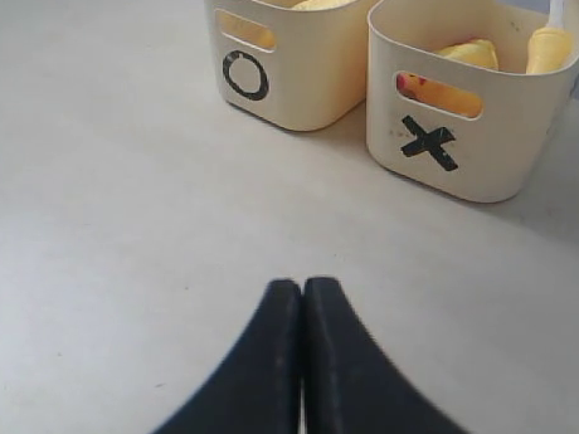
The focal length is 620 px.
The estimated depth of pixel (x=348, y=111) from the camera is 67 cm.
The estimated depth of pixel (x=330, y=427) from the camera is 7 cm.
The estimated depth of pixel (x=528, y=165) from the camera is 55 cm.
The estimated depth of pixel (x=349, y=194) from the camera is 58 cm.
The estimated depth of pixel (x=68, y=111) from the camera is 69 cm.
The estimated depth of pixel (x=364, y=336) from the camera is 9 cm.
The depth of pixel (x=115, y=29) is 84 cm.
